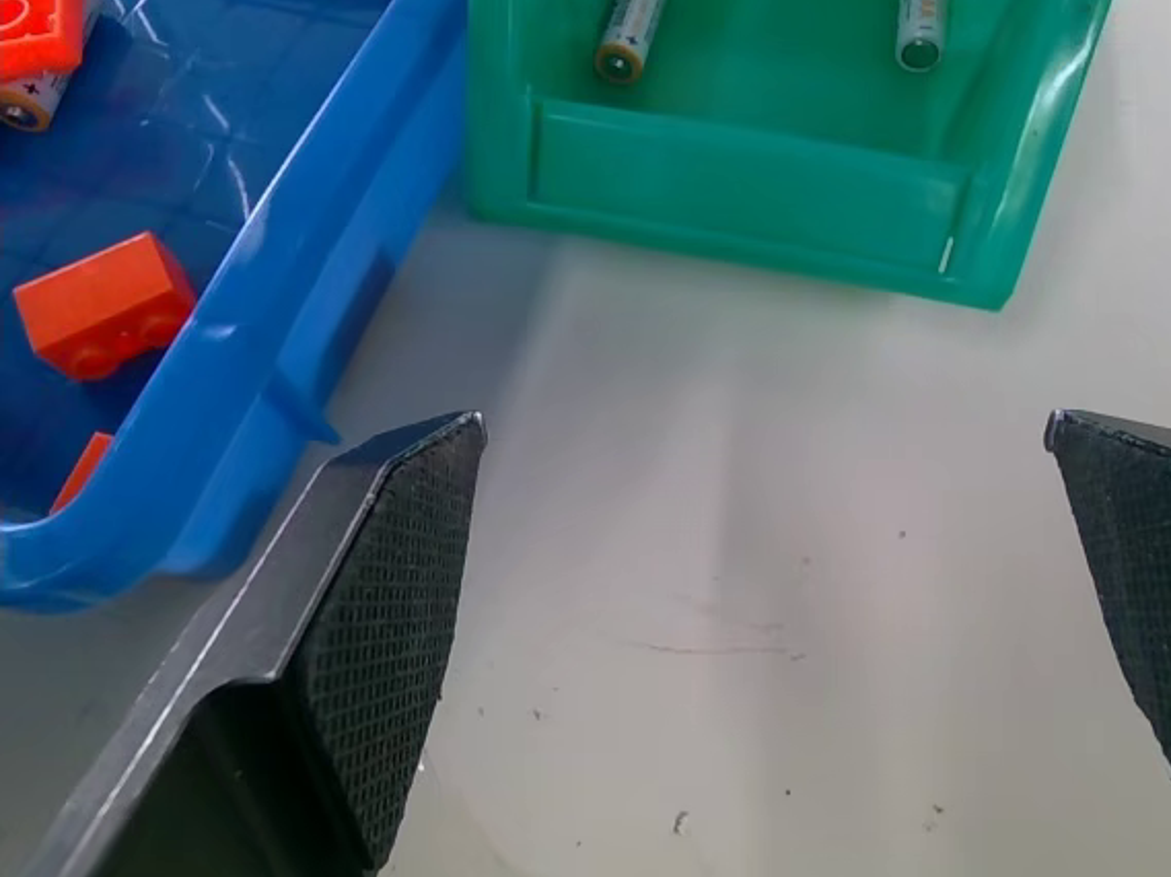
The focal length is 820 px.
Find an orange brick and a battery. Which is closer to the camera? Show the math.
Orange brick: at (120, 303), depth ≈ 17.3 cm
Battery: at (628, 36), depth ≈ 21.9 cm
Comparison: 17.3 < 21.9
Answer: orange brick
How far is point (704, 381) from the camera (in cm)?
19.1
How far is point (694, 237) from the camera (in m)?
0.198
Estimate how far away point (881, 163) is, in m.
0.179
